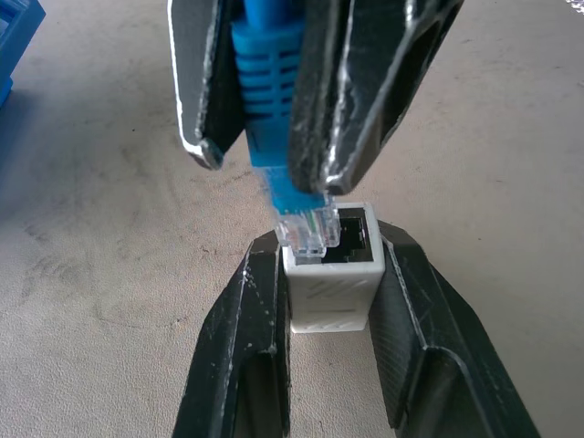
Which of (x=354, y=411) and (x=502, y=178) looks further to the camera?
(x=502, y=178)

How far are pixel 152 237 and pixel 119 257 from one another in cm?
1.2

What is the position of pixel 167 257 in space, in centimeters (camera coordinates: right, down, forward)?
(-3.8, 1.2, 11.1)

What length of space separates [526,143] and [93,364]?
0.15m

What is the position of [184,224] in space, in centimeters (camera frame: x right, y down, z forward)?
(-3.5, 0.2, 11.6)

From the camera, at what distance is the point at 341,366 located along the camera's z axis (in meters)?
0.09

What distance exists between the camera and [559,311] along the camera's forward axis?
0.09 m

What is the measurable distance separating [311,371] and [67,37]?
0.625 feet

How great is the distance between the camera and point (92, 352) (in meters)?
0.10

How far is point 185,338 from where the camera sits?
0.10 meters

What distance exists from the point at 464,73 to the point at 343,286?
12.1cm

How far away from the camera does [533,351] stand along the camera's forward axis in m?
0.09

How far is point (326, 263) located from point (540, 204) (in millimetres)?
83

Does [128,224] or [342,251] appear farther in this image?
[128,224]

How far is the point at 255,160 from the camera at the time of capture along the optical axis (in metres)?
0.06

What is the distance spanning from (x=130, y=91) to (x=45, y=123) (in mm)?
35

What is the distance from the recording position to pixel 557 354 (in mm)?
86

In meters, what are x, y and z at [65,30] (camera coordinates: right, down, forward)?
(-0.113, -0.094, 0.176)

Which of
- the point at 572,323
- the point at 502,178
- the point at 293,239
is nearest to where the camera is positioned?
the point at 293,239

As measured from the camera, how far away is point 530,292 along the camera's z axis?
9.6 centimetres

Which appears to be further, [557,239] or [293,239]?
[557,239]

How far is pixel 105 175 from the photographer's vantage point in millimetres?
127

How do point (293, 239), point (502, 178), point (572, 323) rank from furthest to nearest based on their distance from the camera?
point (502, 178) > point (572, 323) > point (293, 239)
